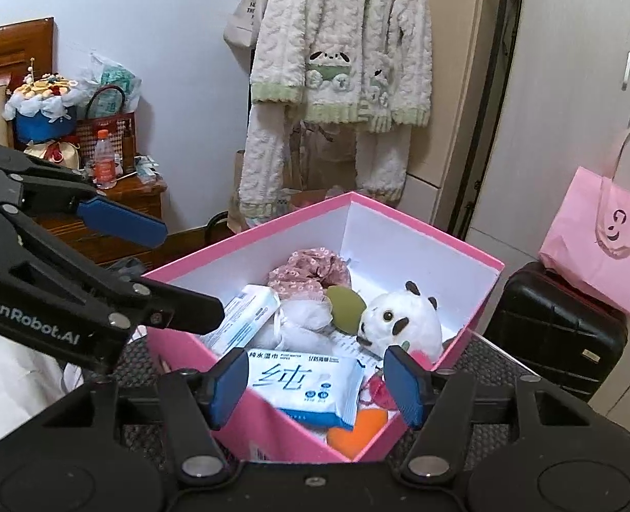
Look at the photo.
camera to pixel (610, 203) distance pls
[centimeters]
about 70.8 cm

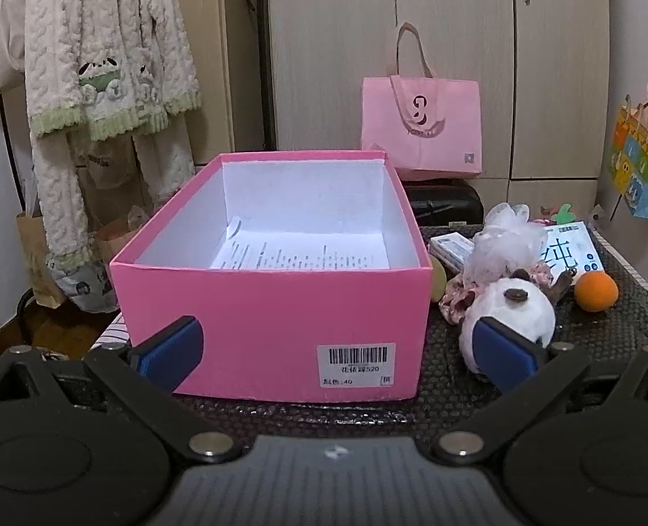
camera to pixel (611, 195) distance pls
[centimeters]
about 113.5 cm

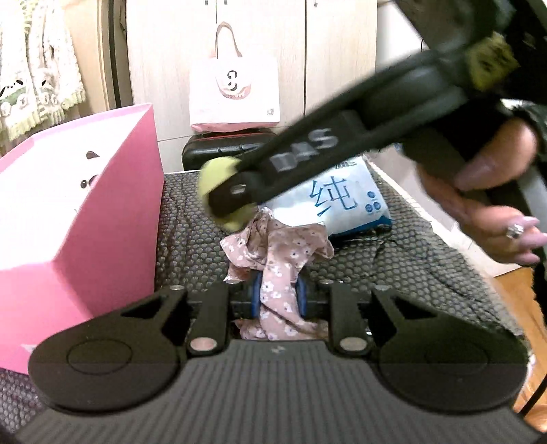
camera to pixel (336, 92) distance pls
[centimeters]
about 101.6 cm

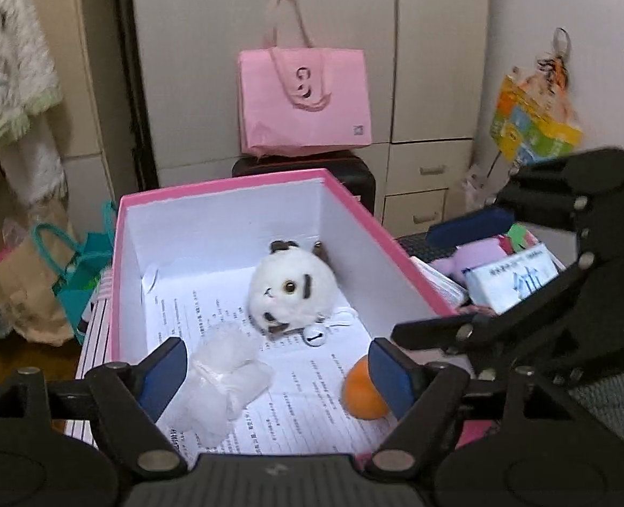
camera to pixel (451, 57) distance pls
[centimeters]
about 109.1 cm

